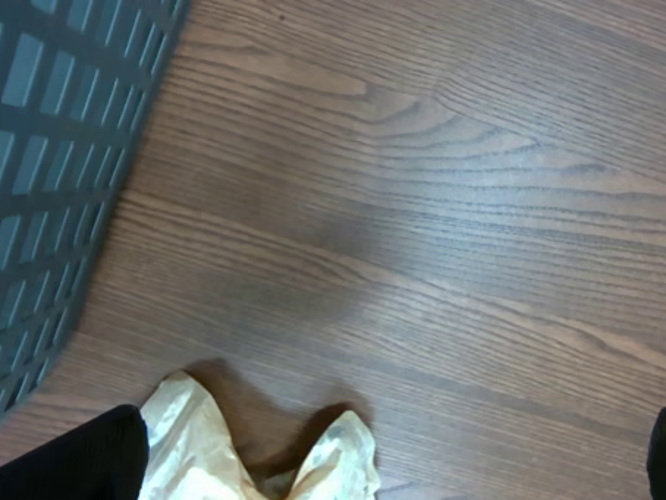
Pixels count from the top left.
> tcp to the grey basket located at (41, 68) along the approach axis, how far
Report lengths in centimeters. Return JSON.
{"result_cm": 12.7}
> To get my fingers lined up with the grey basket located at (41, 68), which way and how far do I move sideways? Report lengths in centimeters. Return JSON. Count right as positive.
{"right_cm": -13.6}
